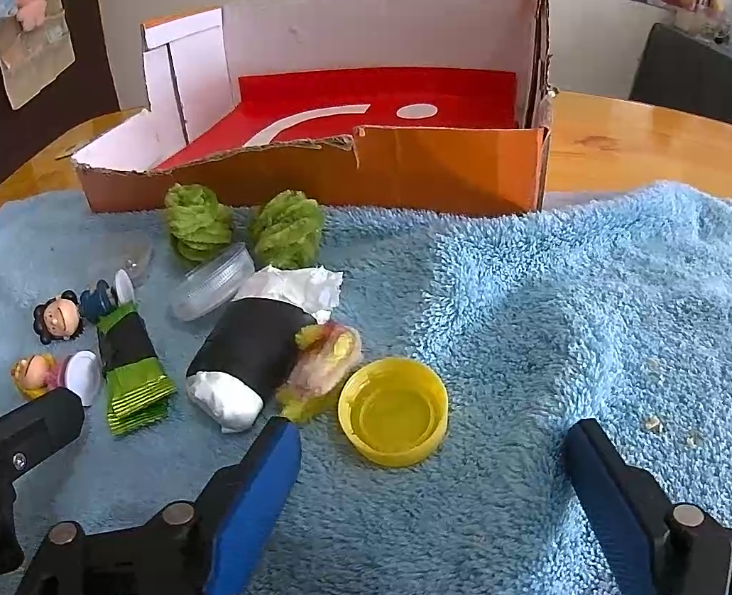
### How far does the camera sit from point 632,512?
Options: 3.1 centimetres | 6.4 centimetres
6.4 centimetres

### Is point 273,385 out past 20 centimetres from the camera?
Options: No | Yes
No

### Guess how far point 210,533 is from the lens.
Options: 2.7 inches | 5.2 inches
2.7 inches

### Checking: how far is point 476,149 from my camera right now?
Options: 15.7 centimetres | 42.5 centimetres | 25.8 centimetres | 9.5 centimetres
15.7 centimetres

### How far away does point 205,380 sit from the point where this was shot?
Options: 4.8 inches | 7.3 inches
4.8 inches

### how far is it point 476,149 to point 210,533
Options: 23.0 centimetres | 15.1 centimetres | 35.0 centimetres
15.1 centimetres

